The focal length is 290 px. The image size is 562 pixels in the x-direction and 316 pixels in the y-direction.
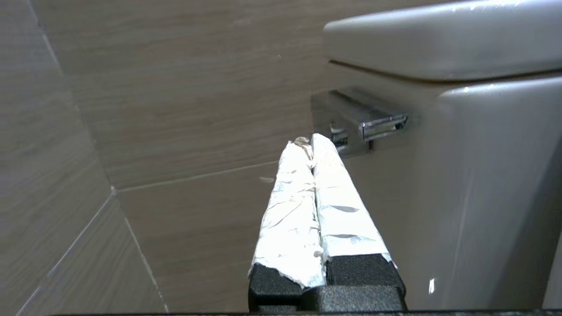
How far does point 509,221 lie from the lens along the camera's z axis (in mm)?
130

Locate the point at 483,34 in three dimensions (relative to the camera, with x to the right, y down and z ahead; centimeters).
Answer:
(7.6, -4.8, 10.7)

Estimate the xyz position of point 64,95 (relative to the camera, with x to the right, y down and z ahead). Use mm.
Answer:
(-240, -73, 312)

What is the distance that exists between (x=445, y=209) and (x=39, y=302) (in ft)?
1.00

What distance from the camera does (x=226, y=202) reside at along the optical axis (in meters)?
0.41

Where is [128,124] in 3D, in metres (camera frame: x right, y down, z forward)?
(-0.187, -0.046, 0.347)

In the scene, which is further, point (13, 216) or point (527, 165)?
point (13, 216)

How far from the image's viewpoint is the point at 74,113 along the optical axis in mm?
324

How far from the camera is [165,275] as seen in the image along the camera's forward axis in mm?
445

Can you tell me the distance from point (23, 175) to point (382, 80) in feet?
0.96

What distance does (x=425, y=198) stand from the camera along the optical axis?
145mm

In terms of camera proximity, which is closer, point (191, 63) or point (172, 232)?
point (191, 63)

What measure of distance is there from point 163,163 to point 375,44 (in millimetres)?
306

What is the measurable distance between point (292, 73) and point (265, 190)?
166 mm

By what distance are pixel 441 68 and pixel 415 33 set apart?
20mm

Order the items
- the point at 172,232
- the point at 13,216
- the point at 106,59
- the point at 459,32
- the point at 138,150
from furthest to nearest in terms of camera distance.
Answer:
the point at 172,232
the point at 138,150
the point at 106,59
the point at 13,216
the point at 459,32

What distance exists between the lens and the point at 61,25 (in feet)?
0.97

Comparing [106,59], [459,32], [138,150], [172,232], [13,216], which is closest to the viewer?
[459,32]

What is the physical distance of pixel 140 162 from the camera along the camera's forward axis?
0.37 meters

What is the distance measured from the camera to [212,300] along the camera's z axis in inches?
18.93

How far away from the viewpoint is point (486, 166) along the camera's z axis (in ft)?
0.39

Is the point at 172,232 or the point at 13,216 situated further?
the point at 172,232

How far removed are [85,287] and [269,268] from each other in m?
0.30
